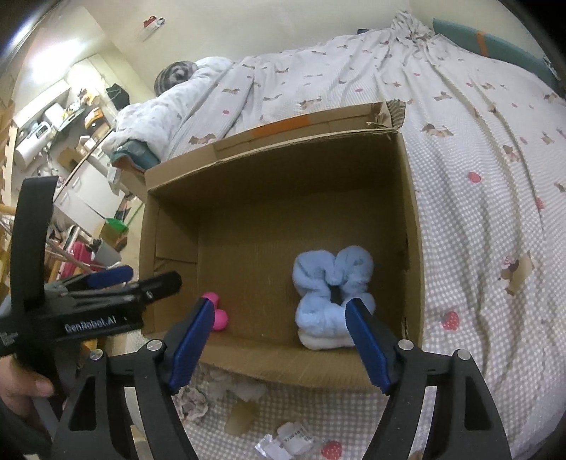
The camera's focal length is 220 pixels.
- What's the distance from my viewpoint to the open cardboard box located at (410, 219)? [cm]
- 12.9 cm
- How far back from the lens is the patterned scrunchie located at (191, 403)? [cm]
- 22.3 cm
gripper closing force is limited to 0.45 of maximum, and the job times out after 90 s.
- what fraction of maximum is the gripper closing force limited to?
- it's limited to 0.45 of maximum.
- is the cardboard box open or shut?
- it's open
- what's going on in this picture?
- a view past black gripper parts shows a cardboard box on a patterned sheet, with a fluffy light blue item and something bright pink inside it and a few small items lying in front.
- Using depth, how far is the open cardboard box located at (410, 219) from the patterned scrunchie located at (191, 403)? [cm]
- 33.3 cm
